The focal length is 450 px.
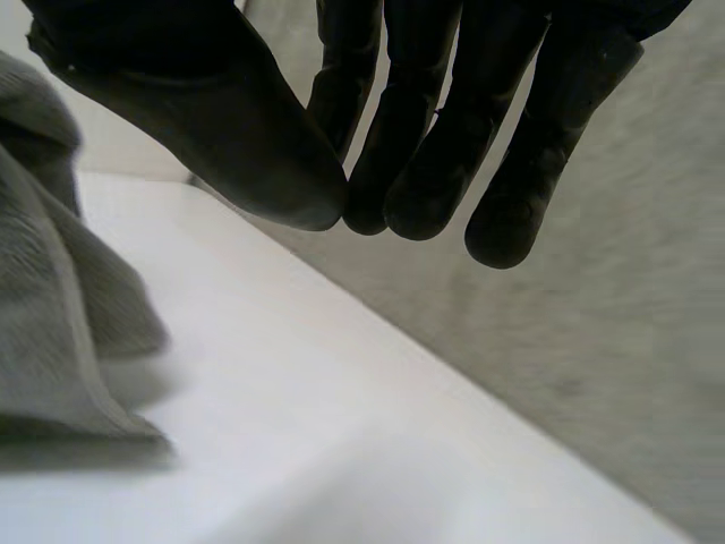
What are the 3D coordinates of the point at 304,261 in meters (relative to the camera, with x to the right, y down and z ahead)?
(-0.093, -0.012, 0.771)

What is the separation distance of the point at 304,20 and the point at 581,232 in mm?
561

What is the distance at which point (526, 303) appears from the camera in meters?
0.58

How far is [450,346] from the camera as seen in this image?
0.64 metres

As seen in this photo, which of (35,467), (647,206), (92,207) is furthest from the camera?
(92,207)

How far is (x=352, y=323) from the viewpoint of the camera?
2.068 feet

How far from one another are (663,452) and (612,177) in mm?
324

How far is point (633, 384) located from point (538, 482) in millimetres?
163

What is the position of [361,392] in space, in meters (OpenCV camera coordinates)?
(0.004, 0.138, 0.496)

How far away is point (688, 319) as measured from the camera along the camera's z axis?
1.608ft

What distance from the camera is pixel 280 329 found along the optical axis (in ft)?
1.78

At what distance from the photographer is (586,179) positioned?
53.7 centimetres

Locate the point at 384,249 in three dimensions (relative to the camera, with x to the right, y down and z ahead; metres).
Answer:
(0.040, -0.028, 0.691)

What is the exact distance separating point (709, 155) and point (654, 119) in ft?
0.22

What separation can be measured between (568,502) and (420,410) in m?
0.18

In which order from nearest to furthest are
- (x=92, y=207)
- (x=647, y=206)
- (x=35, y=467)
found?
(x=35, y=467) → (x=647, y=206) → (x=92, y=207)

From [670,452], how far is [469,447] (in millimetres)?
233

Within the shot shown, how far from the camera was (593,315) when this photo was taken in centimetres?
54.1

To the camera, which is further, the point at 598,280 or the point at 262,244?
the point at 262,244

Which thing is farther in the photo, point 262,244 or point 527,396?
point 262,244

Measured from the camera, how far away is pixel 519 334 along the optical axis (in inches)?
23.18

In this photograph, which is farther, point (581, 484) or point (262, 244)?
point (262, 244)

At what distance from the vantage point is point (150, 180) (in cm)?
81.7
